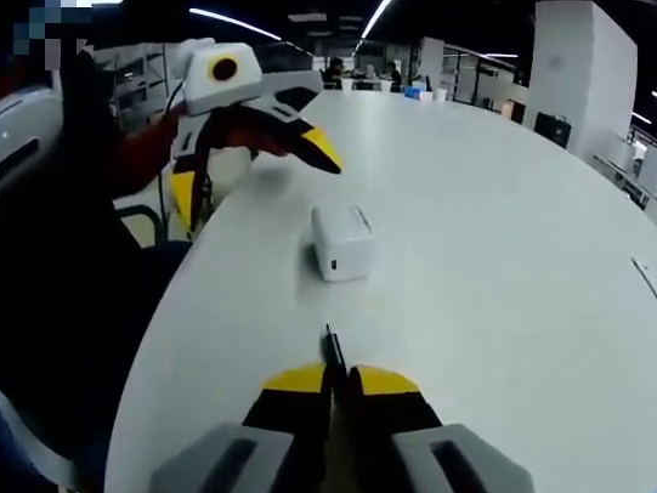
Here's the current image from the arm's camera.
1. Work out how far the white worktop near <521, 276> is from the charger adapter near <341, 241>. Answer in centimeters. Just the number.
15.7
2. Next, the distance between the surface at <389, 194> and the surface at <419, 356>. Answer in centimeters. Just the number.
18.9
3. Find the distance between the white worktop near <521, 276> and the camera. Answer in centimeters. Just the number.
17.0
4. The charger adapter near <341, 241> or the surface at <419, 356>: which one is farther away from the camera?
charger adapter near <341, 241>
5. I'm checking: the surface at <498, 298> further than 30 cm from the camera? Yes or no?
No
